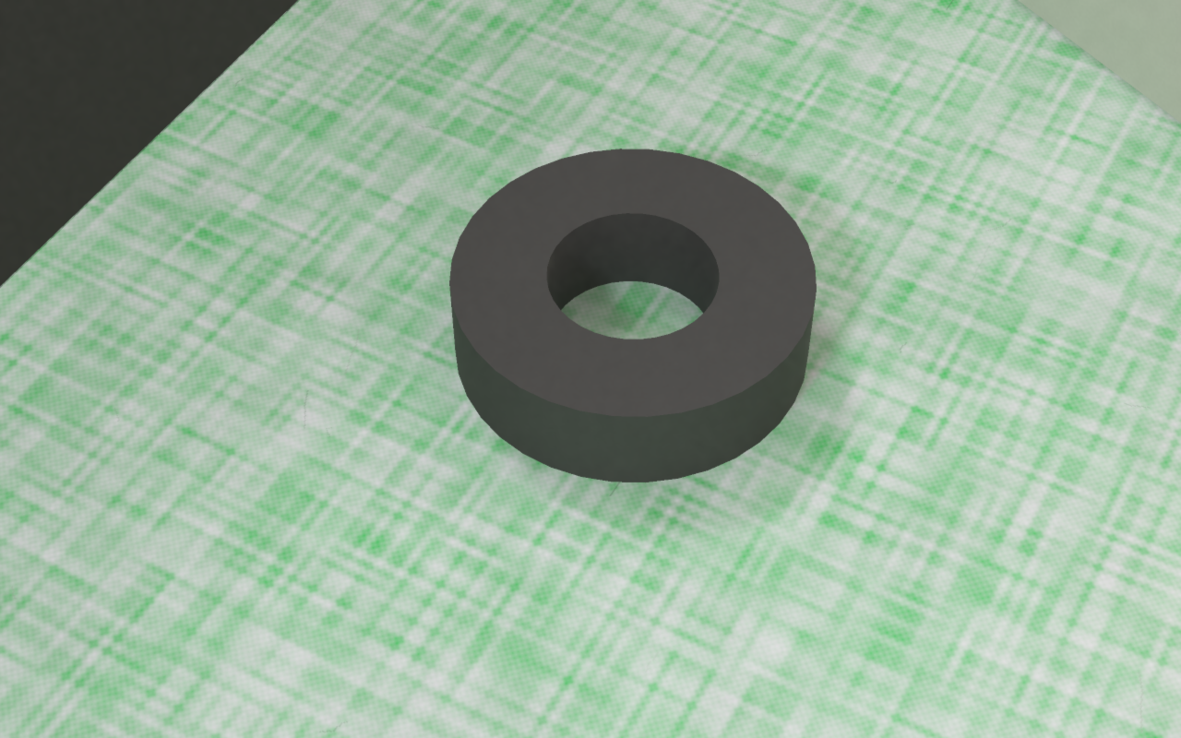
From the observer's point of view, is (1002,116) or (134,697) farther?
(1002,116)

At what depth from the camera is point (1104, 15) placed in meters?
0.411

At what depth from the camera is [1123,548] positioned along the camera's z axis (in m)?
0.335

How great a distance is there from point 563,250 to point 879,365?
6.4 centimetres

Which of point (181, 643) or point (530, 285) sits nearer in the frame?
point (181, 643)

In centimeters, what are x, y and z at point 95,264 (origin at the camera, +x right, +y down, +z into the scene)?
(-9.9, -2.1, 38.1)

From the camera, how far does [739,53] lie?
1.385ft

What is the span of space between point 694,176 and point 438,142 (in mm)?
63

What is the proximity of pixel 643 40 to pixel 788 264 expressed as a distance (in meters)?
0.093

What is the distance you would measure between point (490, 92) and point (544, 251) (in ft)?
0.230

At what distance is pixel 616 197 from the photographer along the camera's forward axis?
36.6 centimetres

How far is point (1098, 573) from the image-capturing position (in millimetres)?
332

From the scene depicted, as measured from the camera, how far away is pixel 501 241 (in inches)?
14.10

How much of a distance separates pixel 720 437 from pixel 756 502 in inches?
0.53

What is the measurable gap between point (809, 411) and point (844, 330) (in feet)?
0.072

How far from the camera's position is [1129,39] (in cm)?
40.7

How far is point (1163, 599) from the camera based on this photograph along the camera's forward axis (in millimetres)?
329

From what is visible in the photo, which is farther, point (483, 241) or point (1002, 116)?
point (1002, 116)

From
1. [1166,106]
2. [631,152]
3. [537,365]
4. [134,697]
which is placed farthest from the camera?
[1166,106]

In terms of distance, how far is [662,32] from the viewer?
42.7 centimetres

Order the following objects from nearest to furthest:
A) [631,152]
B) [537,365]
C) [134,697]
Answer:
[134,697], [537,365], [631,152]

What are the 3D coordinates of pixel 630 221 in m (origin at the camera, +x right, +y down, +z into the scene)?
(0.008, -0.028, 0.365)

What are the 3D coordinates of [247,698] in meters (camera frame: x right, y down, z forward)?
(-0.057, 0.055, 0.316)
